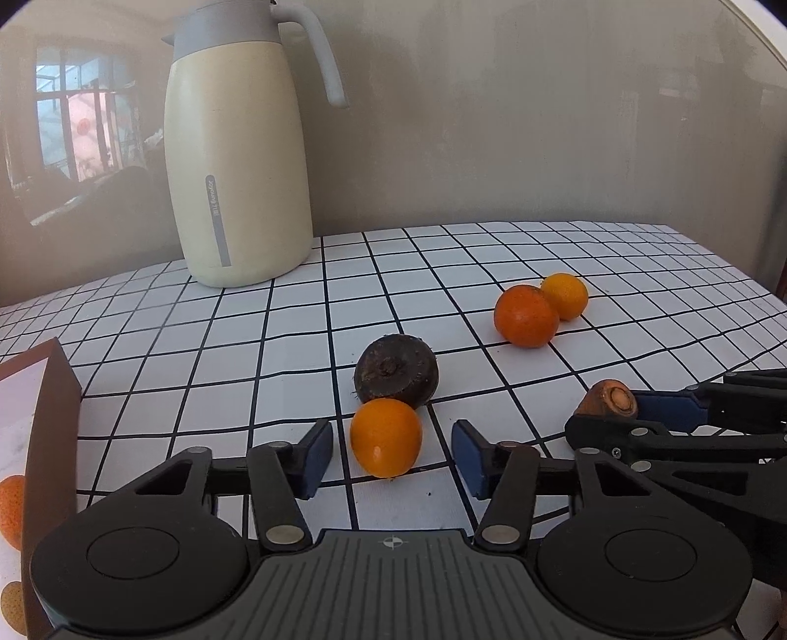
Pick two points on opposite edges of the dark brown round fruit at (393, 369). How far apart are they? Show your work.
Physical size ≈ 4.2 cm
Opposite edges: (355, 365), (438, 375)
Size in pixels = sqrt((438 - 355)^2 + (375 - 365)^2) = 84 px
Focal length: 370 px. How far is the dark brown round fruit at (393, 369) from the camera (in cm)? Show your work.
Depth = focal length * physical size / size in pixels = 370 * 4.2 / 84 = 18.5 cm
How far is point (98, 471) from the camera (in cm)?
14.6
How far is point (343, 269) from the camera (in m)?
0.332
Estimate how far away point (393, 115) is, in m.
0.367
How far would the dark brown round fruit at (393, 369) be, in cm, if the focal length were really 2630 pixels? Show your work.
Depth = focal length * physical size / size in pixels = 2630 * 4.2 / 84 = 131.5 cm
